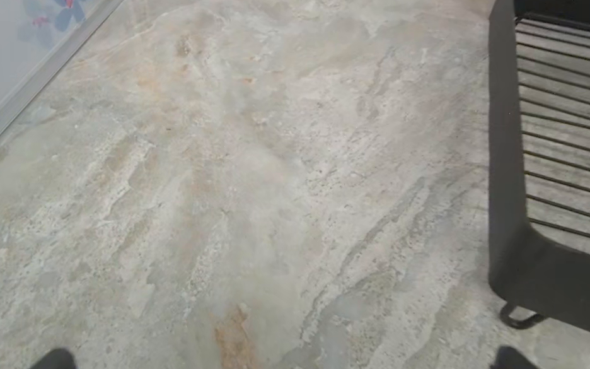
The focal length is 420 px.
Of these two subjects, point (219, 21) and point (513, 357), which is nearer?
point (513, 357)

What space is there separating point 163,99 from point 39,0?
19.0cm

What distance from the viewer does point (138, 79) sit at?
33.6 centimetres

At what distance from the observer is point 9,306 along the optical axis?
0.749 feet

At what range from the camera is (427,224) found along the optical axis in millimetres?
271

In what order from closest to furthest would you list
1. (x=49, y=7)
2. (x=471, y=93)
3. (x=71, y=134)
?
(x=71, y=134) → (x=471, y=93) → (x=49, y=7)

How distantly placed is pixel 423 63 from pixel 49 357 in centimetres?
34.8

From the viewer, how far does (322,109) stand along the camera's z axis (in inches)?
12.84

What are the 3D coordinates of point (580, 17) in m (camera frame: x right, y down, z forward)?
(0.253, -0.139, 0.369)

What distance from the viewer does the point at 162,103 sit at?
32.1 cm

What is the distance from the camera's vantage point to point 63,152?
28.9 cm

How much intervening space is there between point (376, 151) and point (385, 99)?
2.16 inches

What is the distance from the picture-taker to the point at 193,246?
0.832ft

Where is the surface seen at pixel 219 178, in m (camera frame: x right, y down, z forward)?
(-0.051, -0.005, 0.282)

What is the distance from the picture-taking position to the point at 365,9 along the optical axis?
16.36 inches

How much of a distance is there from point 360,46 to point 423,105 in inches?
3.25

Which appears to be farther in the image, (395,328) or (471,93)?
(471,93)

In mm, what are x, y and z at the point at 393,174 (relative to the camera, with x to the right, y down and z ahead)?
(67, -8, 293)

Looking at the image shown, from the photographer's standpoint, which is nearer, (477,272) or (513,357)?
(513,357)

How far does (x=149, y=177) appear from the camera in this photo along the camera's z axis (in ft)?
0.920

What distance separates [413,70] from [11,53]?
1.194ft

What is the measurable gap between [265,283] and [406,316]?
0.254 ft

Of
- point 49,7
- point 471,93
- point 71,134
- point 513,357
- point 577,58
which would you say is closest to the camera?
point 513,357
